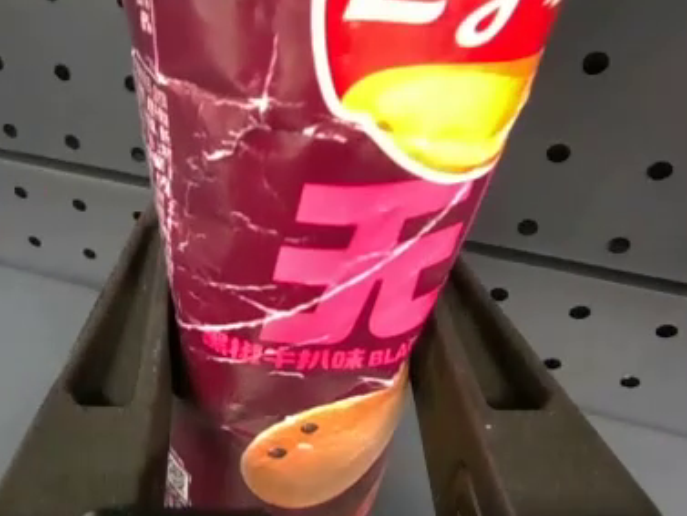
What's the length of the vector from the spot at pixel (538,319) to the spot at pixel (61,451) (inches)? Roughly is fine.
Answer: 7
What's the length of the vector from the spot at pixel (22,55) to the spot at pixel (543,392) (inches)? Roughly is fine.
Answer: 7
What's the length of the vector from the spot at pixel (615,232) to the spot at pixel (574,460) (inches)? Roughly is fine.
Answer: 5
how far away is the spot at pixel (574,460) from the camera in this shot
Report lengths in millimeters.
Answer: 80
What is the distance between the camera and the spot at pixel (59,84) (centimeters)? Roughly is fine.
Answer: 18
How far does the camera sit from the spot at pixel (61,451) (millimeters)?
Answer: 70
